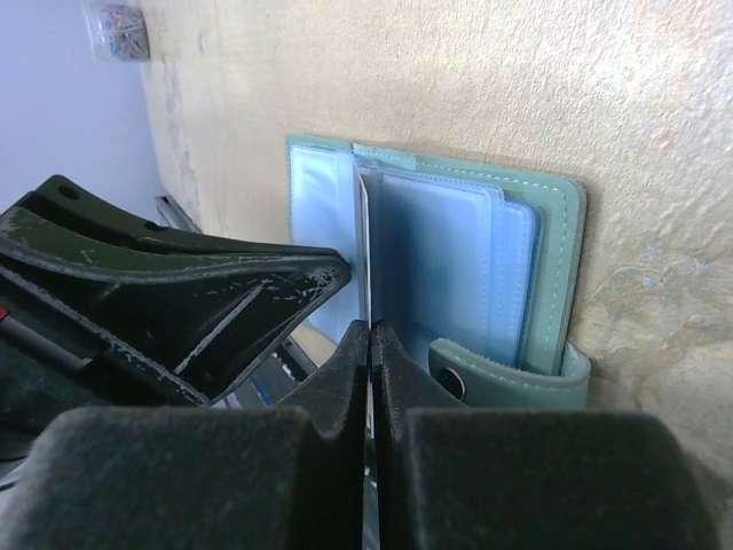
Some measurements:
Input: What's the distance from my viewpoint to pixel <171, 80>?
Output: 17.5 inches
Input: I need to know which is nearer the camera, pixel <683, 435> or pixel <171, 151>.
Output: pixel <683, 435>
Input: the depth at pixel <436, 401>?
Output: 3.2 inches
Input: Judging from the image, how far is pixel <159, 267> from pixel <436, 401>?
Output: 4.8 inches
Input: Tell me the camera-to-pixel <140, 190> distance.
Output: 26.7 inches
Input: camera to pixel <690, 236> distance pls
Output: 3.3 inches
